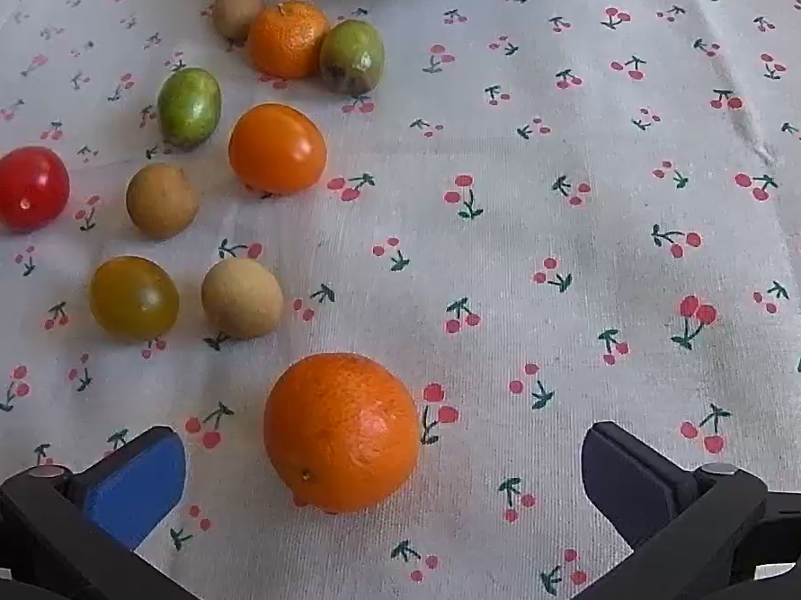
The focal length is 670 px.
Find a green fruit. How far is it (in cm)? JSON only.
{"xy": [188, 106], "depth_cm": 25.9}
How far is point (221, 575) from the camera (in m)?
0.178
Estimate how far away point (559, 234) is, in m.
0.227
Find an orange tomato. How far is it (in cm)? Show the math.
Pixel: (276, 147)
Opposite edges: (277, 103), (277, 196)
Apparent size = 196 - 103 = 93 px
Physical size ≈ 3.5 cm
Depth = focal length · physical size / apparent size = 670 · 3.5 / 93 = 25.2 cm
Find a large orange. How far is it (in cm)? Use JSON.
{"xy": [342, 430], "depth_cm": 16.4}
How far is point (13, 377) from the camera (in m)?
0.226
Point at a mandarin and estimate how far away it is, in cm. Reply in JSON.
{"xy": [288, 36], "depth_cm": 27.2}
